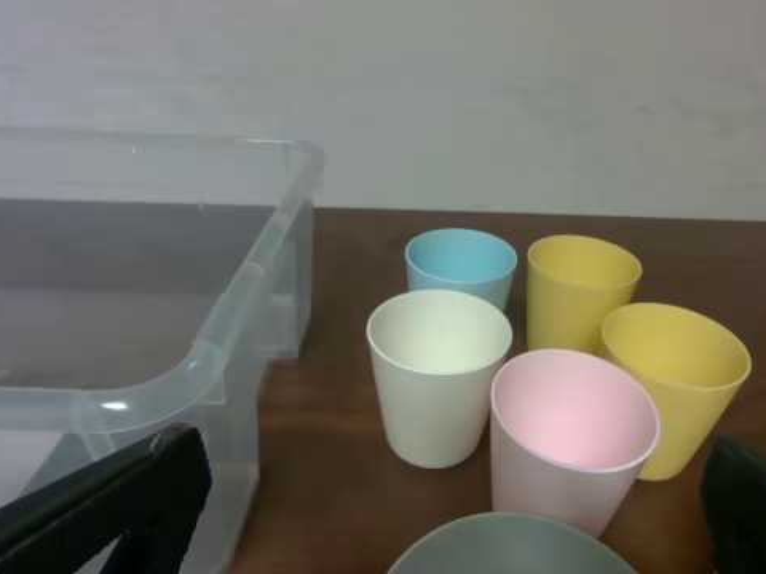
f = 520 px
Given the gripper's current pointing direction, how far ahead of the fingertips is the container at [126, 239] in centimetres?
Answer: 29.4 cm
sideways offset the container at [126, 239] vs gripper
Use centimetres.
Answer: left 24.4 cm
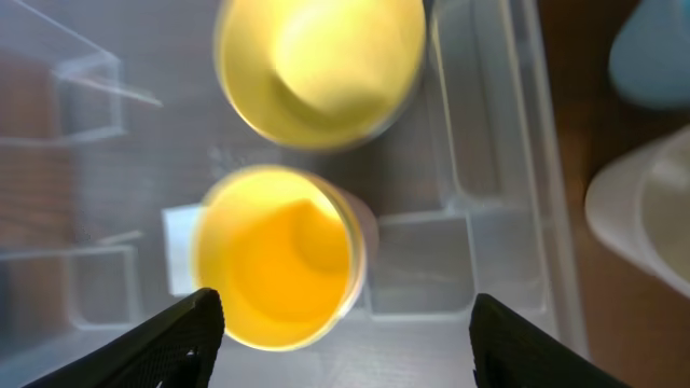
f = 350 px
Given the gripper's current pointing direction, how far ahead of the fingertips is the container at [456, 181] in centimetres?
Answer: 14.5 cm
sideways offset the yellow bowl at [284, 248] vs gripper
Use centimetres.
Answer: left 3.6 cm
